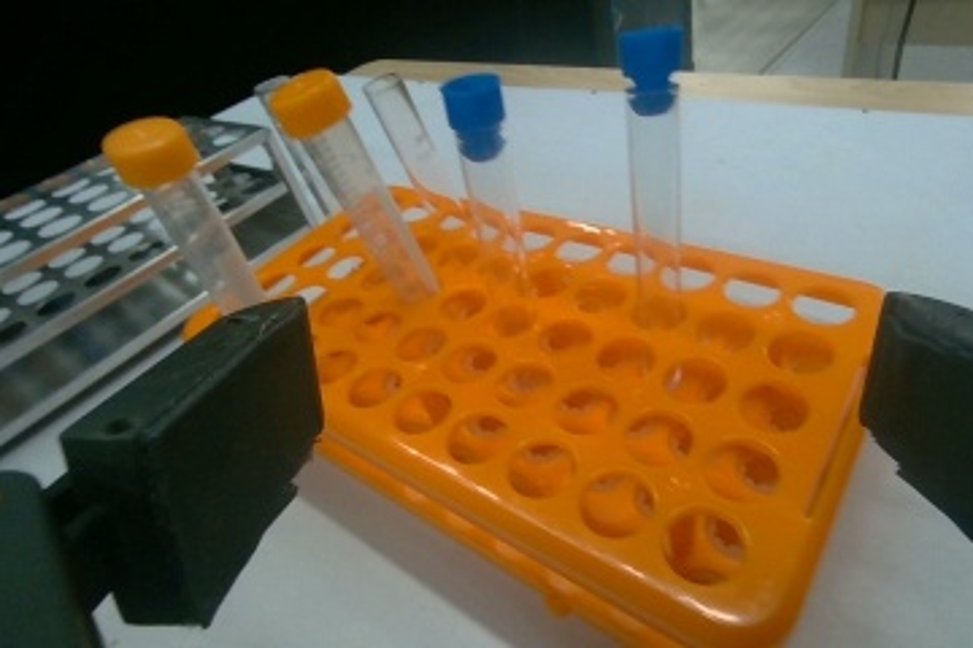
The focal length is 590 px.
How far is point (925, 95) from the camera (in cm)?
41.1
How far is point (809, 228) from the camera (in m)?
0.290
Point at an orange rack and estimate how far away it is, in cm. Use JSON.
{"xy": [625, 452], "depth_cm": 15.4}
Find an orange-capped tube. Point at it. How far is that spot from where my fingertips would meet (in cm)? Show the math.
Where the fingertips would meet: at (594, 357), depth ≈ 11.2 cm
Orange-capped tube: at (306, 101), depth ≈ 16.3 cm
Ahead = object depth - fingertip depth = 16.3 - 11.2 = 5.1 cm
Right of the fingertips ≈ -7.6 cm
Down from the fingertips ≈ -6.9 cm
Distance = √(ahead² + right² + down²) = √(5.1² + (-7.6)² + (-6.9)²) = 11.5 cm
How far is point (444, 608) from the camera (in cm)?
17.9
